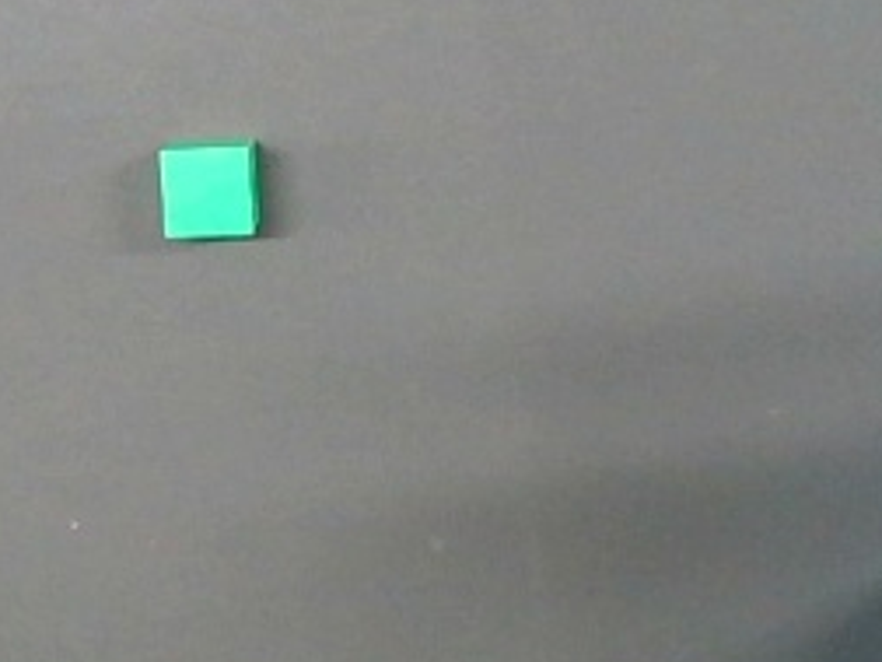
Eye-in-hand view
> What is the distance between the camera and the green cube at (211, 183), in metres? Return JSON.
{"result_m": 0.534}
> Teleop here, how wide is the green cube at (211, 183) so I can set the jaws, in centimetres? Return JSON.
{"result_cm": 3.8}
